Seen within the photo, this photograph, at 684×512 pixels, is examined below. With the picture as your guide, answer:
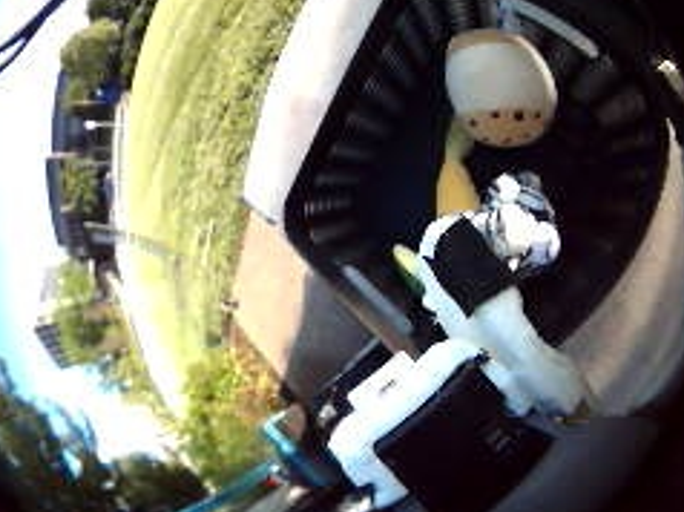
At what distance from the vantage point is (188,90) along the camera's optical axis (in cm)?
158.7

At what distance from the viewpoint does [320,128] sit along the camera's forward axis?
0.19 m

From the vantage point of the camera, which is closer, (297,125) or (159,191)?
(297,125)

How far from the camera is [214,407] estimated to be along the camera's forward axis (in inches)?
57.29

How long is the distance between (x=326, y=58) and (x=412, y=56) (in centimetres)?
18.5

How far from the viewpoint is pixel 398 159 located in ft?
0.95

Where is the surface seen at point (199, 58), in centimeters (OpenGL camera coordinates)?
(-141.2, 200.5, -136.2)

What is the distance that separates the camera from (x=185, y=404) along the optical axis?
4.427 ft

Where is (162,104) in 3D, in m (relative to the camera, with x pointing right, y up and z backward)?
(-2.587, 2.164, -2.025)

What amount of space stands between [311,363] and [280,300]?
0.48 meters

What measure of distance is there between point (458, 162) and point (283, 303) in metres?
1.37

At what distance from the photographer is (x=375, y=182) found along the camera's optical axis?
0.32 metres

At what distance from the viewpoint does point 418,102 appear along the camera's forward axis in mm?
248

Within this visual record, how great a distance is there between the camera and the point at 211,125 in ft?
4.63

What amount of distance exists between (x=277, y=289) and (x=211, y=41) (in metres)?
2.39

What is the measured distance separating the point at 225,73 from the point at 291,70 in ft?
5.15

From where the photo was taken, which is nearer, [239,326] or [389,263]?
[389,263]

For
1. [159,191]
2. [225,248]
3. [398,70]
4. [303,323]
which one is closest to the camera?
[398,70]

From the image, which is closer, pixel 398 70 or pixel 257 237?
pixel 398 70

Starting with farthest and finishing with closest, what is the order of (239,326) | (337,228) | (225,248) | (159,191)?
(159,191) > (239,326) > (225,248) > (337,228)

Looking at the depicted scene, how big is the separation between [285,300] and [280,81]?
125.5cm

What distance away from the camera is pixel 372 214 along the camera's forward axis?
0.34 m

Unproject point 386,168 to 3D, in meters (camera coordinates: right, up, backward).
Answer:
(0.068, 0.126, -0.303)
